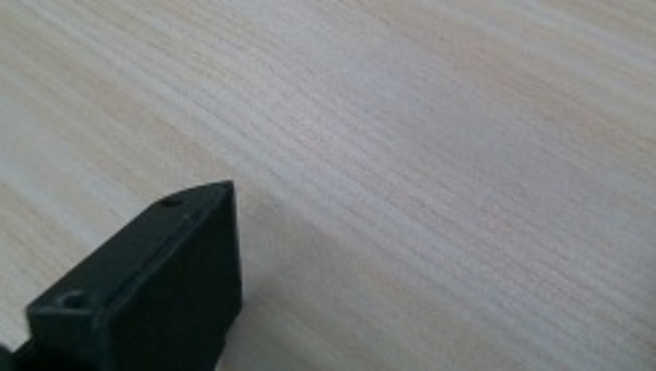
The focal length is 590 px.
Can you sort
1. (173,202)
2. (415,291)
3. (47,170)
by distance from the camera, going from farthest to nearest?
(47,170) > (415,291) > (173,202)

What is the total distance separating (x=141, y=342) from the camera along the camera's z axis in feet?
0.214

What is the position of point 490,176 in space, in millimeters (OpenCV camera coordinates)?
(32, -2, 113)

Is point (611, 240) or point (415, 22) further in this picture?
point (415, 22)

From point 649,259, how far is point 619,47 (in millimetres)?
50

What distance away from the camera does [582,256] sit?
0.337 ft

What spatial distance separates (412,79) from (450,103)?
0.034ft

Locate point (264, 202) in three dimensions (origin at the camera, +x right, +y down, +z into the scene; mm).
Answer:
(-12, 3, 117)

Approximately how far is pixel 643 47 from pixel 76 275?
118 millimetres

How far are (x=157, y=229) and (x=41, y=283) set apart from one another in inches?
2.15

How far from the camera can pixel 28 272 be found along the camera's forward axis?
0.389 ft

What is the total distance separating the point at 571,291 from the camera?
0.100 metres

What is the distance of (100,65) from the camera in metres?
0.139

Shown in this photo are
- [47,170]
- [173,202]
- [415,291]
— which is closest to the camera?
[173,202]

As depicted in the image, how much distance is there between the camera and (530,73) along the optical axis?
0.122 meters

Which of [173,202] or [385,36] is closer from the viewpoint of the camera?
[173,202]

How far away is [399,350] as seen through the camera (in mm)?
101

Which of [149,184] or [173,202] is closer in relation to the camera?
[173,202]

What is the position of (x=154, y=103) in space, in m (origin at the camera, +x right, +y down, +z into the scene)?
(-0.036, -0.018, 0.132)

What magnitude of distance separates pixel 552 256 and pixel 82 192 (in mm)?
93

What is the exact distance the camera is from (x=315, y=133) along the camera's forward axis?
12.3cm

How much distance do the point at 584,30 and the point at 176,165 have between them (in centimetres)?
9.3

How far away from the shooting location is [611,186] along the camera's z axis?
10.8 cm
